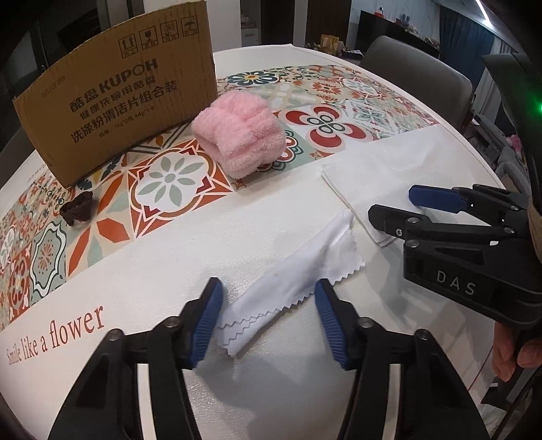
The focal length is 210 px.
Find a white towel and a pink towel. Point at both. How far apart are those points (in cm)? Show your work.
White towel: at (330, 256), depth: about 12.8 cm
Pink towel: at (240, 132), depth: about 13.7 cm
Difference across the image: about 10.5 cm
Depth difference = 13.7 - 12.8 = 0.9 cm
Straight-line distance = sqrt(difference across the image^2 + depth difference^2) = sqrt(10.5^2 + 0.9^2) = 10.5 cm
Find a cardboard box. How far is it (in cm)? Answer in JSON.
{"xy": [142, 77], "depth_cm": 14.0}
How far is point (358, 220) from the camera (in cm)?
15.0
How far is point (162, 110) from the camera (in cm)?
18.7
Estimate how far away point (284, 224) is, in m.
0.148
